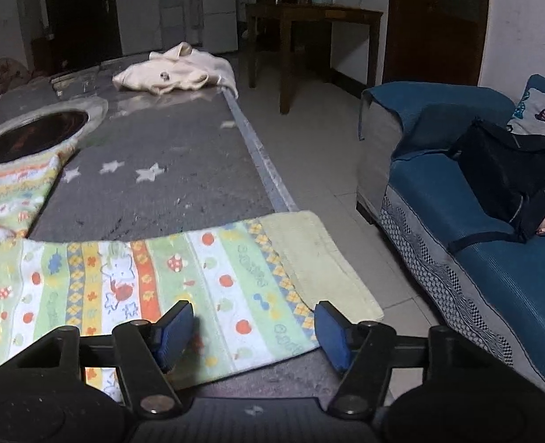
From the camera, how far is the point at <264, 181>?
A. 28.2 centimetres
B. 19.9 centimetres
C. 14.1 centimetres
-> A
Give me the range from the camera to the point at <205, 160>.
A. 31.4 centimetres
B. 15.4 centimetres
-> A
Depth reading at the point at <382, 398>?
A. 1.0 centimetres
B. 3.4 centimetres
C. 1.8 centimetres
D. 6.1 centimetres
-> D
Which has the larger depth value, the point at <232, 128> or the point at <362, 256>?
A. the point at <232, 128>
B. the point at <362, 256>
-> B
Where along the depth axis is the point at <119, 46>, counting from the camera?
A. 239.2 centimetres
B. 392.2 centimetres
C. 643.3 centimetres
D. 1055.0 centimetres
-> B
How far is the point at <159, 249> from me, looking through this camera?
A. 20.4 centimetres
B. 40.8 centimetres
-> A
